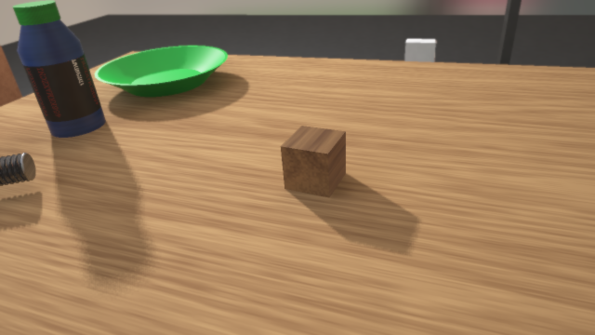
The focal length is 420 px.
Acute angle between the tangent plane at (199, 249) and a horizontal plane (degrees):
0
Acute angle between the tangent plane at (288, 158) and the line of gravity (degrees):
0
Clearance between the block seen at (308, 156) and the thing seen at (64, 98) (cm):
20.2
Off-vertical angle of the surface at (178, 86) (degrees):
51
